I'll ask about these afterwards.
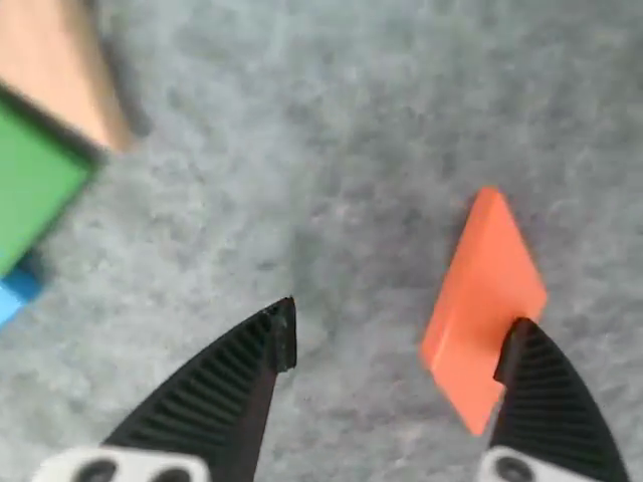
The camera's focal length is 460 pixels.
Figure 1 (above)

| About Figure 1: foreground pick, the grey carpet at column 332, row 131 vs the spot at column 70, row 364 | the grey carpet at column 332, row 131 |
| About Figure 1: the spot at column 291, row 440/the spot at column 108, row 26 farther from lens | the spot at column 291, row 440 |
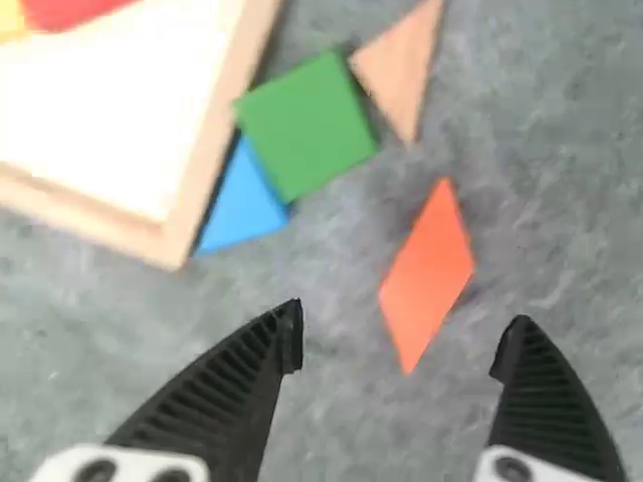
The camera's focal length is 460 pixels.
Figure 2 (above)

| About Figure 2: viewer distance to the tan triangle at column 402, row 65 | 141 millimeters |
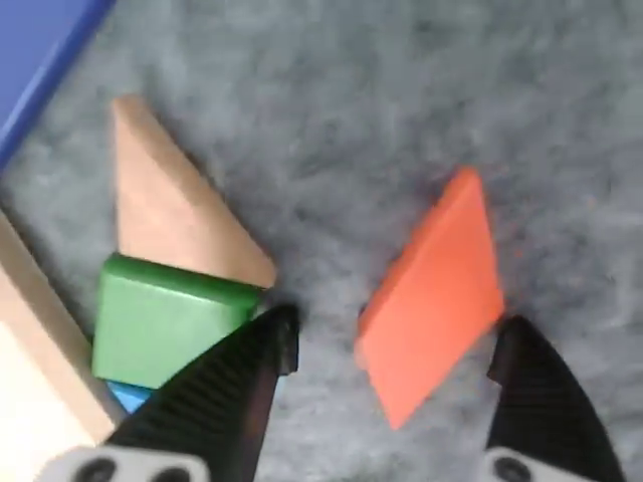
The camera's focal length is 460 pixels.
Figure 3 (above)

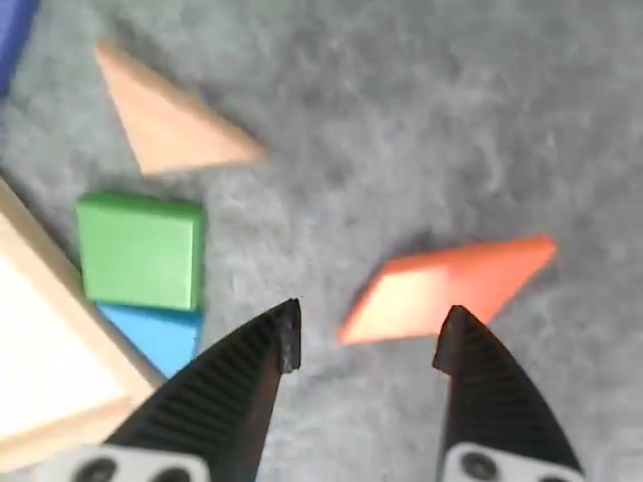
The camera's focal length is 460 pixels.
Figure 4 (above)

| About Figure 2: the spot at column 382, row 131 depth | 154 millimeters |
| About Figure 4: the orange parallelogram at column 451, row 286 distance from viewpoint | 145 millimeters |
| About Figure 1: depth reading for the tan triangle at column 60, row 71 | 98 millimeters |
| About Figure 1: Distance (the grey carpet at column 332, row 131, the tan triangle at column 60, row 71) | 60 millimeters |
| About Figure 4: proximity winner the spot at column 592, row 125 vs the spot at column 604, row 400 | the spot at column 592, row 125 |
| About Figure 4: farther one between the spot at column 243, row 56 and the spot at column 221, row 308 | the spot at column 221, row 308 |
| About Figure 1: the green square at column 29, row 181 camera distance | 106 millimeters |
